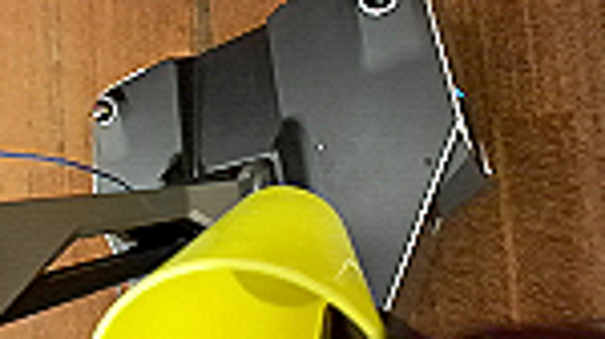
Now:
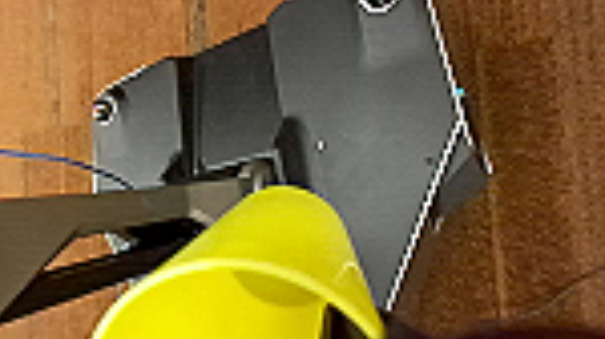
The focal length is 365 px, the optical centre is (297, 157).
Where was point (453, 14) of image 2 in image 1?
[470, 82]
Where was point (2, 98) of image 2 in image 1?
[6, 136]
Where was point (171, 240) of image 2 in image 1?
on the gripper
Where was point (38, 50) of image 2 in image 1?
[43, 89]
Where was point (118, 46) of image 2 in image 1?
hidden
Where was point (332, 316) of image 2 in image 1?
on the gripper
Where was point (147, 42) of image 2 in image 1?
hidden
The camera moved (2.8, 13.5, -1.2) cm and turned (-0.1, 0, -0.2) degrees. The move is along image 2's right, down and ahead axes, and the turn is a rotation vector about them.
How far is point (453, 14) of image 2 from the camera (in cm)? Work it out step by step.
Match in image 1: (470, 82)
Lens distortion: small
Corrected for the turn = (470, 82) rotated by (0.1, 0, 0.2) degrees = (470, 82)
Shift in y = 82 − 14 = 68 px
Pixels from centre = 82 − 157 = -75 px
Depth = (focal length × move down − pixels from centre × move ahead) / shift = (365 × 13.5 − (-75) × (-1.2)) / 68 = (4927.5 − 90) / 68 = 4837.5 / 68 = 71.1 cm
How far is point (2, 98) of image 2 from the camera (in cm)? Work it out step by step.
Match in image 1: (6, 136)
Lens distortion: small
Corrected for the turn = (6, 136) rotated by (0.1, 0, 0.2) degrees = (6, 134)
Shift in y = 134 − 98 = 36 px
Pixels from centre = 134 − 157 = -23 px
Depth = (focal length × move down − pixels from centre × move ahead) / shift = (365 × 13.5 − (-23) × (-1.2)) / 36 = (4927.5 − 27.6) / 36 = 4899.9 / 36 = 136.1 cm
